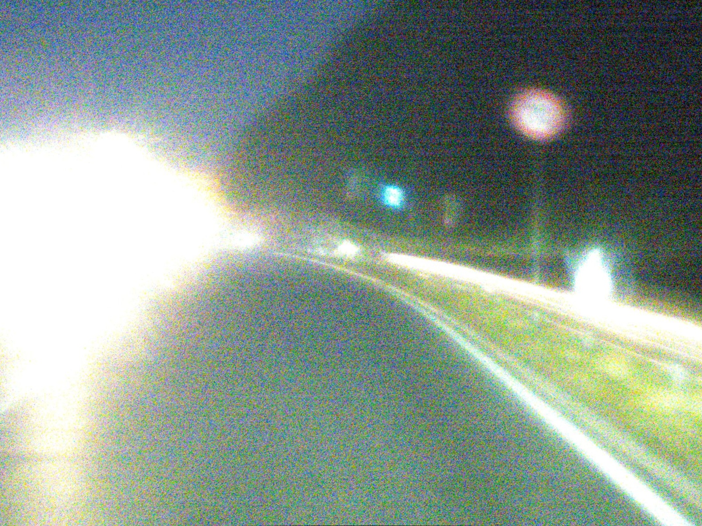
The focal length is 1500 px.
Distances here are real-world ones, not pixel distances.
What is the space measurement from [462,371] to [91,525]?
11.9 m

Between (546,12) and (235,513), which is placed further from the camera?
(546,12)

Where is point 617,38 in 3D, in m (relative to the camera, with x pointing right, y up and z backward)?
(3.35, 2.81, -18.89)

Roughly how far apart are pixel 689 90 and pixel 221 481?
40.5 feet

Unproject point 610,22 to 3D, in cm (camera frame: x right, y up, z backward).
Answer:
(323, 298, -1871)

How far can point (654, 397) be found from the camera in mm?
11409

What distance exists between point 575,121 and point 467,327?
206 inches

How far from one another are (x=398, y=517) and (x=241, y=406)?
484 cm

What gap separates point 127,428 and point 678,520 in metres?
5.06

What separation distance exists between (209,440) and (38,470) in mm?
1691

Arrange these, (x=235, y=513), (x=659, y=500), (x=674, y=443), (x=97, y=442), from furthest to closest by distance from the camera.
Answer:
(x=97, y=442) → (x=674, y=443) → (x=659, y=500) → (x=235, y=513)

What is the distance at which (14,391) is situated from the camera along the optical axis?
1390 cm

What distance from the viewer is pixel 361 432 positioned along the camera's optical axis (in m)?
11.5

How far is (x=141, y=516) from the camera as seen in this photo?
8.05 metres

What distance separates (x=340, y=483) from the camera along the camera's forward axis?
906 centimetres

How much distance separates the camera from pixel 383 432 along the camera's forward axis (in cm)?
1149

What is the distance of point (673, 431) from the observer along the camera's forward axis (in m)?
9.97

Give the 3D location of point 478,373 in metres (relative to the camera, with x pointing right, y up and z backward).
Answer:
(1.38, -1.18, -16.21)

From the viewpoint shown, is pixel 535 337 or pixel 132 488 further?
pixel 535 337

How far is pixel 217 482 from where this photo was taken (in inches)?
362

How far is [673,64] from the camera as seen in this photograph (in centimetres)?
1984

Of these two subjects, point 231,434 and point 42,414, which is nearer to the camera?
point 231,434

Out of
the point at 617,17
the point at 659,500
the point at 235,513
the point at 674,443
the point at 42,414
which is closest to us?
the point at 235,513
